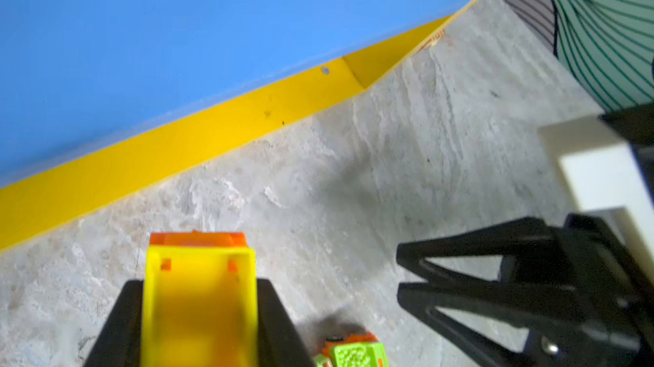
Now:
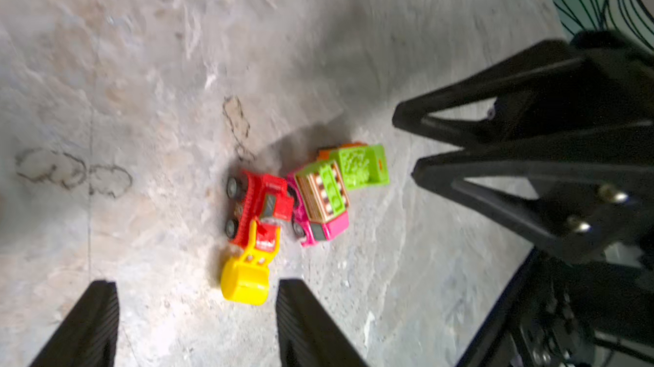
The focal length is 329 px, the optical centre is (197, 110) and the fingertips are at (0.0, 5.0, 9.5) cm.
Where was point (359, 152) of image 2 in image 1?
[359, 350]
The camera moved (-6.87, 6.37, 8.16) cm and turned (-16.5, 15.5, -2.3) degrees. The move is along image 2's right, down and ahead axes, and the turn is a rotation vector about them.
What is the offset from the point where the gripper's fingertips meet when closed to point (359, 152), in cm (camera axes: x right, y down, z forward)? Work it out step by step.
Same point in image 1: (359, 350)
Lens distortion: small
With the camera's turn undone = (359, 350) rotated by (16.5, -15.5, 2.3) degrees = (239, 218)
Shift in x = 239 - 359 = -120 px
Pixels from centre = 239 - 197 = 42 px
Depth = (focal length * move right - pixels from centre * move ahead) / shift = (329 * (-6.87) - 42 * 8.16) / (-120) = (-2260.23 - 342.72) / (-120) = -2602.95 / (-120) = 21.7 cm
Right of the camera ~ 10.8 cm
Down from the camera ~ 2.6 cm
From the fingertips = (right, down, depth) - fingertips = (10.8, 2.6, 21.7) - (0.0, 5.0, 9.5) = (10.8, -2.4, 12.2) cm
Would the fingertips close on that exact spot? no
